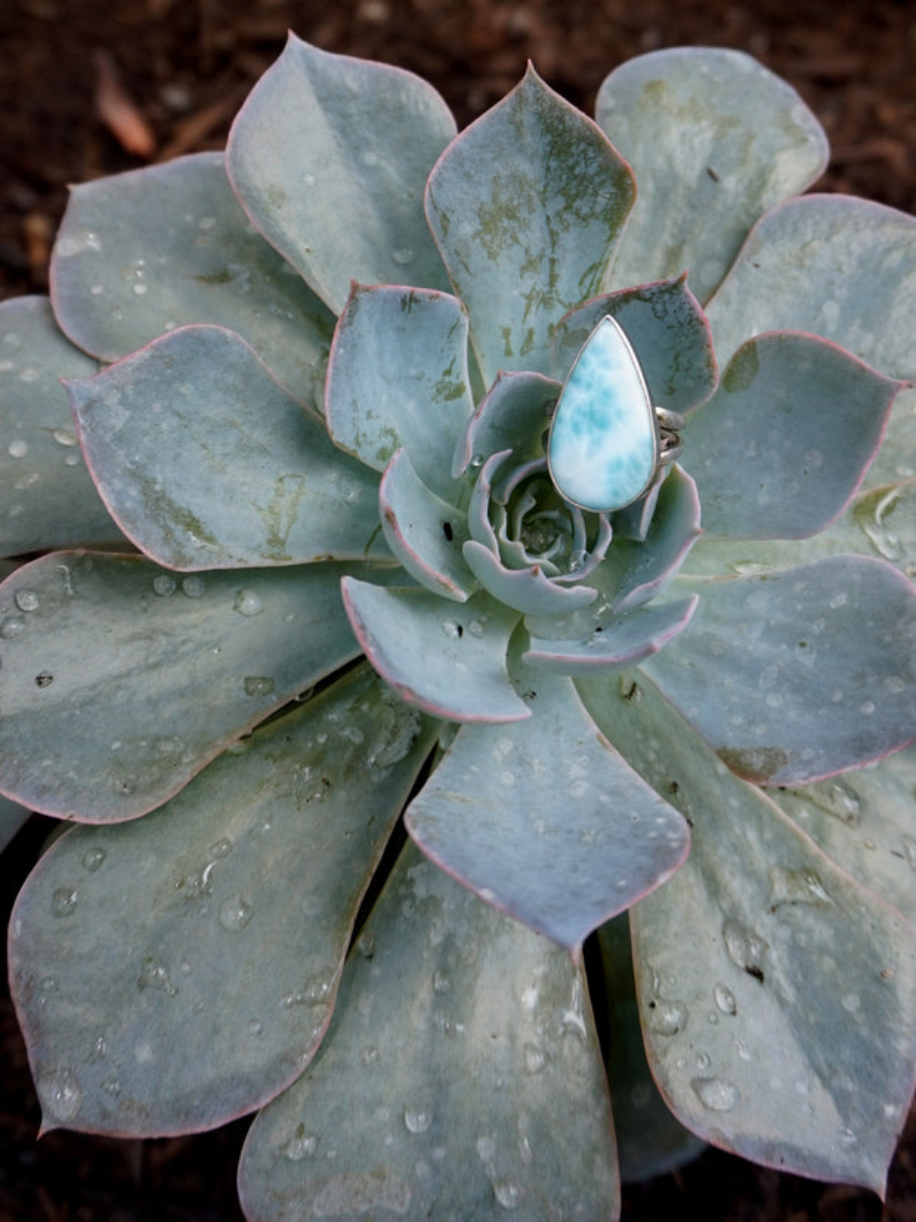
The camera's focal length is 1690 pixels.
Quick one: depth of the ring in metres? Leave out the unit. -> 0.235
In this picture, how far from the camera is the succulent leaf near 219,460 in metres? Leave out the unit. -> 0.253
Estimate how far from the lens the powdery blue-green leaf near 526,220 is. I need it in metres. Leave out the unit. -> 0.267
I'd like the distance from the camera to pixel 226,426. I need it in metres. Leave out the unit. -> 0.253
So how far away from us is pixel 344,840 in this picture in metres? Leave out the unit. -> 0.254
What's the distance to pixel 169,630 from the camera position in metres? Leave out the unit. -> 0.255
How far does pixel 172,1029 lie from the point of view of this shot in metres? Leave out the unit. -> 0.239
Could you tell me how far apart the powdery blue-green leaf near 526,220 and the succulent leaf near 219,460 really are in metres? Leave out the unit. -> 0.062
